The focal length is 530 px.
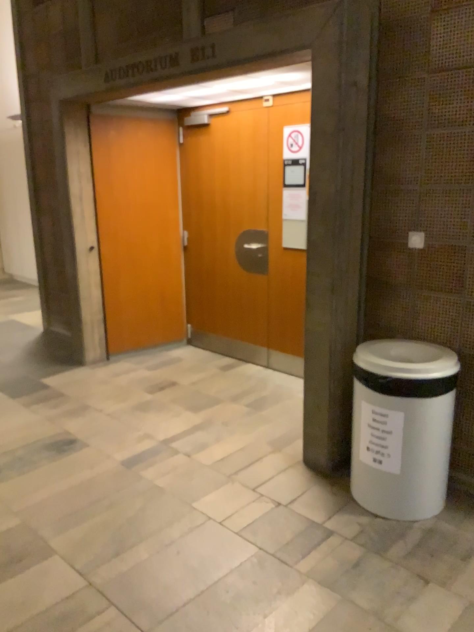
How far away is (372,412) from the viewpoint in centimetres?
237

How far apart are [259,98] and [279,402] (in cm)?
222

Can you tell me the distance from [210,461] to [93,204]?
7.92 ft

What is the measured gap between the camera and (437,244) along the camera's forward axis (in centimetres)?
252

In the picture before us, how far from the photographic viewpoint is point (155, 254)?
469 cm

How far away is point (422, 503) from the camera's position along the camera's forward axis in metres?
2.40

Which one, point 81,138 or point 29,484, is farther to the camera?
point 81,138

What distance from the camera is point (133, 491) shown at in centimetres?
264

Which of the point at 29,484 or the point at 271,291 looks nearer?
the point at 29,484

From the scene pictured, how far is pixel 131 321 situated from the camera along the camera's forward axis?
15.4 ft

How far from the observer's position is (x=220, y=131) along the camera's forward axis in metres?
4.30

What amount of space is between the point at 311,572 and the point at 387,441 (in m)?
0.64

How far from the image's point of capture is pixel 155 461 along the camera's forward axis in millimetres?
2916

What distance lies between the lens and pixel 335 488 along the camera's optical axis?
2670 millimetres

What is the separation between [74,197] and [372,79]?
8.60ft

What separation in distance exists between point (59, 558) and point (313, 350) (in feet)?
4.91

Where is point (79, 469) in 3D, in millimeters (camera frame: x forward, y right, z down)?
(2844, -840, 857)

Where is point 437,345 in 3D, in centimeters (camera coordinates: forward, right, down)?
(260, 98, 18)

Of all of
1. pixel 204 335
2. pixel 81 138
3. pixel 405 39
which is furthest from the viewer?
pixel 204 335

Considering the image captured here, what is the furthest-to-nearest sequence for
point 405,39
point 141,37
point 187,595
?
1. point 141,37
2. point 405,39
3. point 187,595

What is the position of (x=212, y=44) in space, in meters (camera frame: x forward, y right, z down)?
(2.87, -0.13, -1.43)

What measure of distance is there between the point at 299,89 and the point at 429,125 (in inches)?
52.9

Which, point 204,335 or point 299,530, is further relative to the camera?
point 204,335
